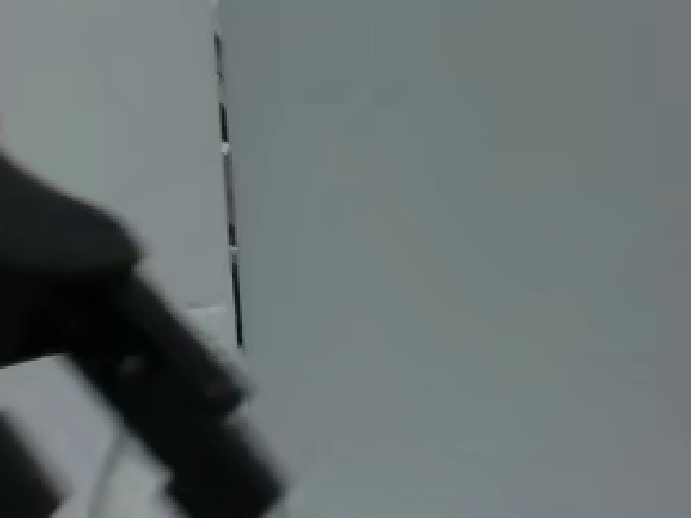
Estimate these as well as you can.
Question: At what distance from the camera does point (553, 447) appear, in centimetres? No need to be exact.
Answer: 76 centimeters

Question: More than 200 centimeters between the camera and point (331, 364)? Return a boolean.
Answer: False

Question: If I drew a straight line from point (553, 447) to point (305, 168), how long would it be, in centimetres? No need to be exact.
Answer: 24 centimeters

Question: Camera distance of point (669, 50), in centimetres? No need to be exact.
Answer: 68 centimeters

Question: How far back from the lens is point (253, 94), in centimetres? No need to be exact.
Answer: 94 centimeters

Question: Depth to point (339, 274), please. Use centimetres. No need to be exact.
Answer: 89 centimeters

